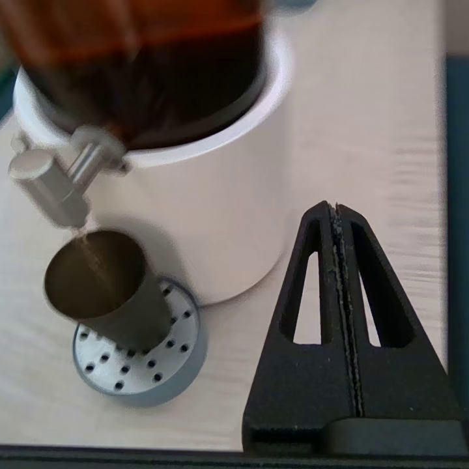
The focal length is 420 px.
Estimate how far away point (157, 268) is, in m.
0.40
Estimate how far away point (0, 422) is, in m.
0.40
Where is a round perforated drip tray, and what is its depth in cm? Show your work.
Location: (145, 376)
Opposite edges: (87, 382), (199, 320)
Size in the image = √((199 - 87)² + (382 - 320)²) = 128 px
Actual size ≈ 11.1 cm
Depth = focal length · actual size / size in the image = 420 · 11.1 / 128 = 36.4 cm
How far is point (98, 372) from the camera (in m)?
0.38
